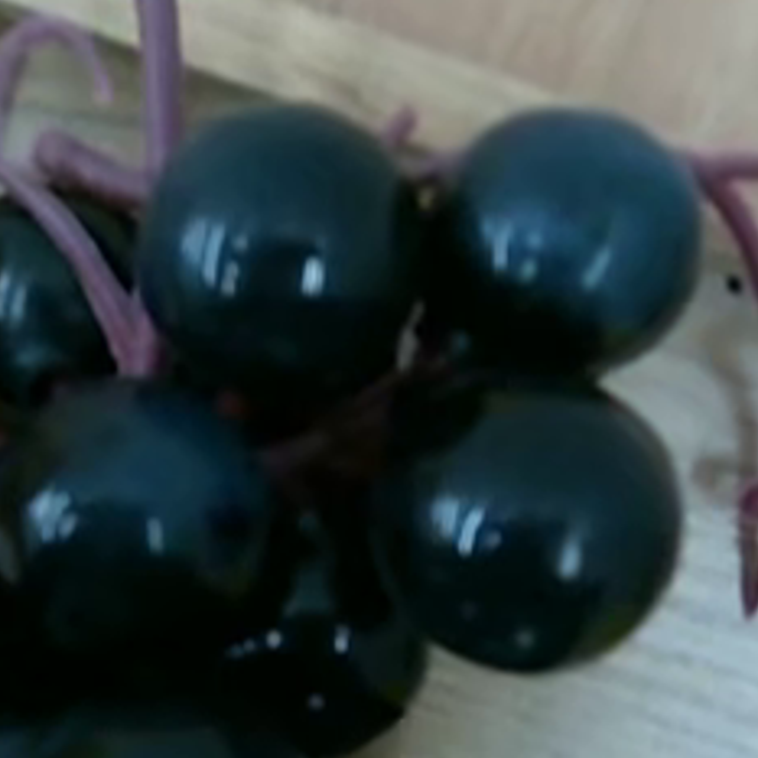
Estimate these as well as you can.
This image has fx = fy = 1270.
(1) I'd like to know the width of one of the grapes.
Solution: 1.8 cm
